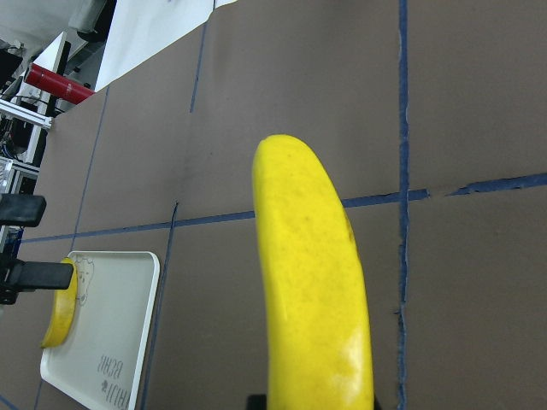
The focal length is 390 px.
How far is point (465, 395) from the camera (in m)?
0.314
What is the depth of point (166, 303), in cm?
61.5
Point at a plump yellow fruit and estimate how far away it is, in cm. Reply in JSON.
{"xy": [320, 371], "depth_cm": 10.9}
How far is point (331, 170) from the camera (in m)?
0.463
